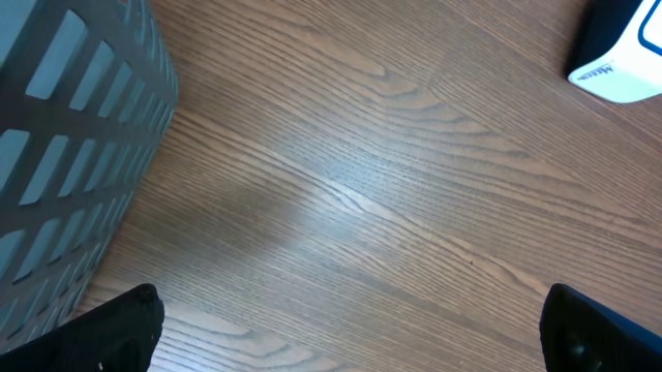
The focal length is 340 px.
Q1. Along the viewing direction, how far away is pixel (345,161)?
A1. approx. 32.8 centimetres

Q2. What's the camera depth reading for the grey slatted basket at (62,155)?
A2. approx. 13.1 centimetres

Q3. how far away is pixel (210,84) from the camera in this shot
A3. approx. 30.1 centimetres

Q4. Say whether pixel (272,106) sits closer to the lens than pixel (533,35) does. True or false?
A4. true

